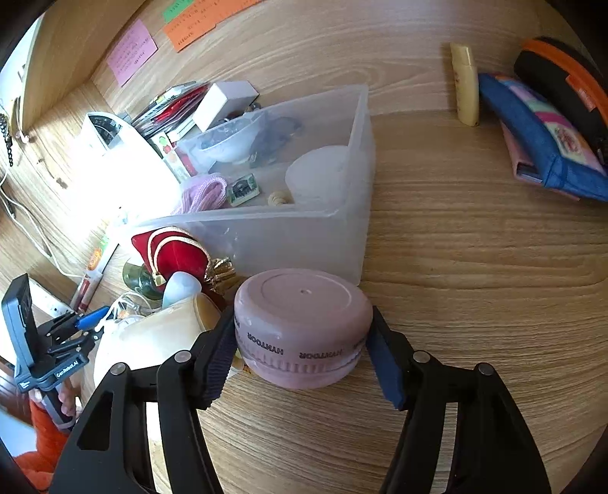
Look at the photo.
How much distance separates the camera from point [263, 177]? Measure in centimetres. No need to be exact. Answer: Roughly 26 centimetres.
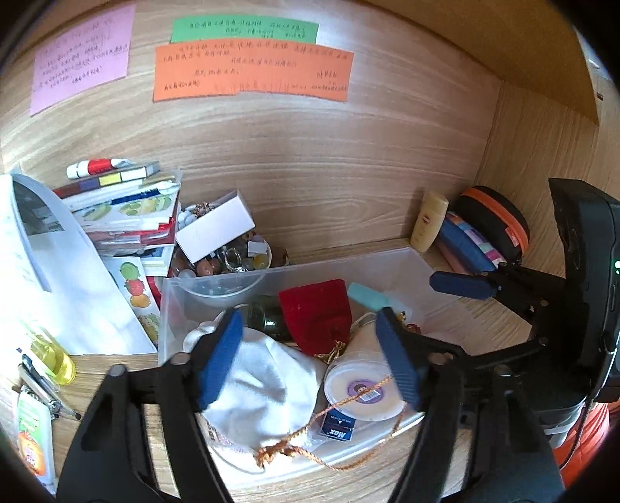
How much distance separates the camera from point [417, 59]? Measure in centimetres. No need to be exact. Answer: Roughly 21 centimetres.
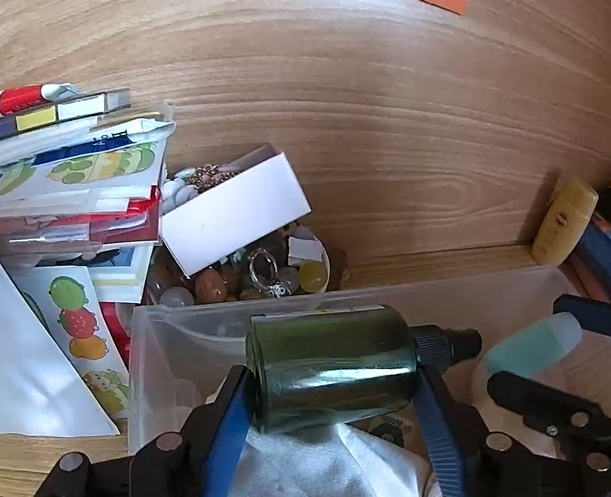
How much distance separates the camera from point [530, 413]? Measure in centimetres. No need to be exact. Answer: Roughly 11 centimetres.
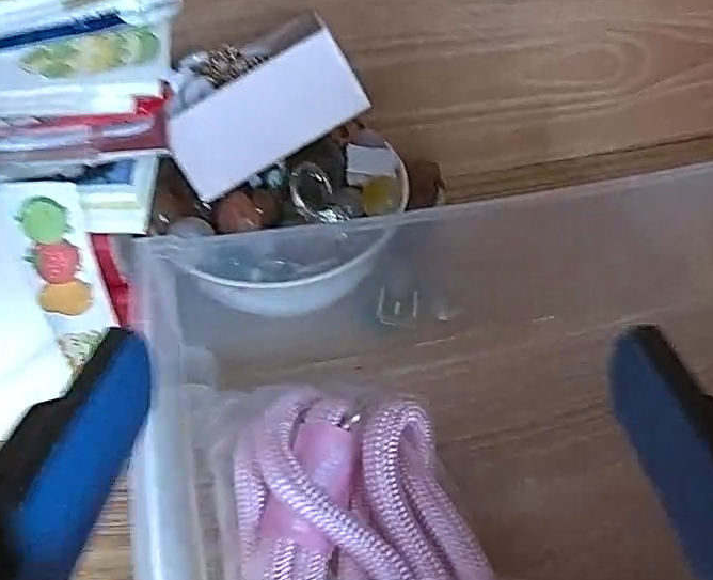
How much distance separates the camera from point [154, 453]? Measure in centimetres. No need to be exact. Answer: Roughly 16 centimetres.
